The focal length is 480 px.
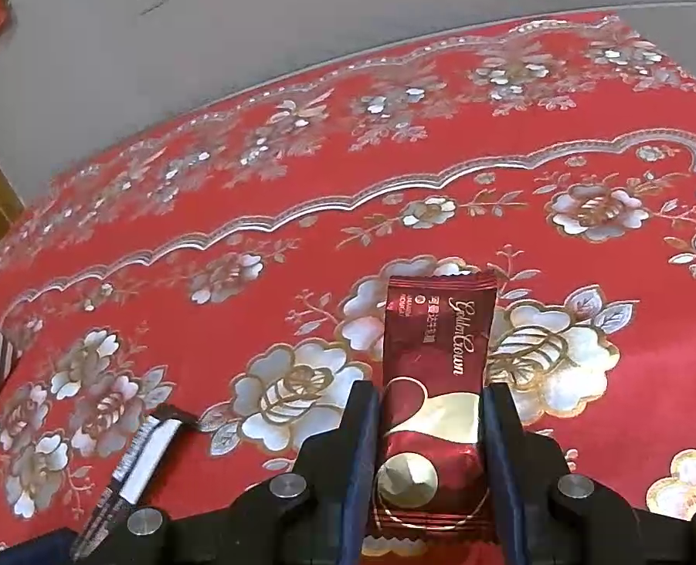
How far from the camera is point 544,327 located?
0.536ft

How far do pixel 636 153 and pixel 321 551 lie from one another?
9.70 inches

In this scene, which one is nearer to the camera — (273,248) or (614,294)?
(614,294)

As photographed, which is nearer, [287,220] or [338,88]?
[287,220]

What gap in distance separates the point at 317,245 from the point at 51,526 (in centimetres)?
20.4

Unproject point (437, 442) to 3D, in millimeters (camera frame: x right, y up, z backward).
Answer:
(20, -37, -105)

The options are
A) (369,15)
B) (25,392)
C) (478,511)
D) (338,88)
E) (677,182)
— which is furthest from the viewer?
(369,15)

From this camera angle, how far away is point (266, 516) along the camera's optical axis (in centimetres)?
7.2

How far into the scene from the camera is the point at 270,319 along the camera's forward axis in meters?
0.223

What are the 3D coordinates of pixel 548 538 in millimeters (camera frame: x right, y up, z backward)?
(31, -43, -65)

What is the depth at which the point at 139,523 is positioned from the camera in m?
0.069

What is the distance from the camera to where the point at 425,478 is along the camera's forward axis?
3.95 inches

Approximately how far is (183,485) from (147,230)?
0.238 metres

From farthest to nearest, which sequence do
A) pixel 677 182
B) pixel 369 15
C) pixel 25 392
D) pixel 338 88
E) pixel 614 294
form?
pixel 369 15, pixel 338 88, pixel 25 392, pixel 677 182, pixel 614 294

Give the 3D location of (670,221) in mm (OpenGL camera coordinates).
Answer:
(140, 28, -174)

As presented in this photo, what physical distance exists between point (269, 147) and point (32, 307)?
24.9cm

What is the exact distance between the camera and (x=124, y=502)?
161 millimetres

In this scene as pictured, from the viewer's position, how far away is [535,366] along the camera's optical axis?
15.3 cm

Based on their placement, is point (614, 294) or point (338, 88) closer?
point (614, 294)

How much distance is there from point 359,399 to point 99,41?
672 mm

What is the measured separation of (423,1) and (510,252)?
0.418 metres

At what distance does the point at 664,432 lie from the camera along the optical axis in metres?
0.117

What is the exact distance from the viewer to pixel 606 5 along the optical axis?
0.433 meters
